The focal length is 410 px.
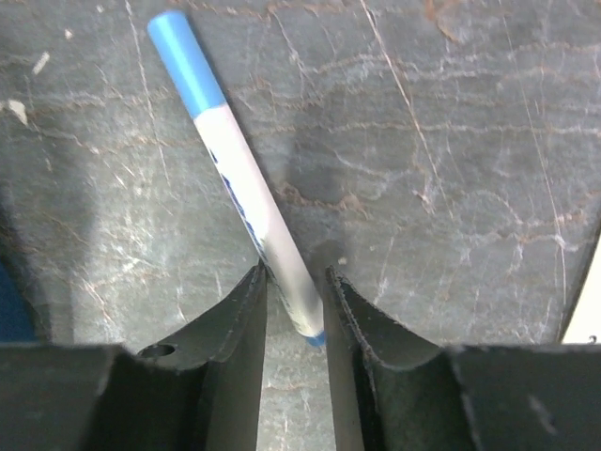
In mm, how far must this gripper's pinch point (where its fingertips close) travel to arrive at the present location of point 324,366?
46

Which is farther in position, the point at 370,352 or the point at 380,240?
the point at 380,240

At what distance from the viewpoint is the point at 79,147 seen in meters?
0.137

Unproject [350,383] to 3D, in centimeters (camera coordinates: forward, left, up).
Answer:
(7.1, -0.9, -2.8)

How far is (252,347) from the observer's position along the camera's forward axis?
97 millimetres

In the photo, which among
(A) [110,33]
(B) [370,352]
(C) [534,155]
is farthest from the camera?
(C) [534,155]

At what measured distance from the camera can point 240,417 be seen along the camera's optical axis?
7.9 centimetres

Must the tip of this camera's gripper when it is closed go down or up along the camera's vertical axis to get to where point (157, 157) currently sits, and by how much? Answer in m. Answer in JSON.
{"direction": "up", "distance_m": 0.041}

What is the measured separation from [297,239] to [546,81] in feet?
0.342

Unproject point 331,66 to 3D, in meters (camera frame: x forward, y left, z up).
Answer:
(0.136, -0.011, 0.053)

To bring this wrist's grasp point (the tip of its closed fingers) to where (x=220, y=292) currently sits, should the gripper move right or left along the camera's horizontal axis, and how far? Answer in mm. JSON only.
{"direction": "left", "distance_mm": 29}

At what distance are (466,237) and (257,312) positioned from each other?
0.090 metres

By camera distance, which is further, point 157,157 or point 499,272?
point 499,272

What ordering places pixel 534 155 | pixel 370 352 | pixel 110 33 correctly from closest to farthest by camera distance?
1. pixel 370 352
2. pixel 110 33
3. pixel 534 155

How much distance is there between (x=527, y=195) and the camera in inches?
6.02

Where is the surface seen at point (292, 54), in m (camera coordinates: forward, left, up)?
(0.134, 0.003, 0.057)

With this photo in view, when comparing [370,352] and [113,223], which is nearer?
[370,352]

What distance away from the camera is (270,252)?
0.466ft

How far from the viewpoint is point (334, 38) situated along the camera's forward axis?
0.134 metres

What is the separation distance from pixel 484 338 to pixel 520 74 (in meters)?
0.103

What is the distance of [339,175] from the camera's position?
0.146 metres

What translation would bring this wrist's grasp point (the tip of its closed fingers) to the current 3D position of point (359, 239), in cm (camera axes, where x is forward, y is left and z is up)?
(0.3, -2.4, 1.2)

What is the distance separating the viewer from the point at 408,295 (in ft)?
0.526

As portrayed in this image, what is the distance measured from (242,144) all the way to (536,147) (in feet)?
0.350

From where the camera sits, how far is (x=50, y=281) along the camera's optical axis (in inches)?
5.86

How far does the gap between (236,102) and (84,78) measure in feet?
0.163

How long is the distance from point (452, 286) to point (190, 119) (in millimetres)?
117
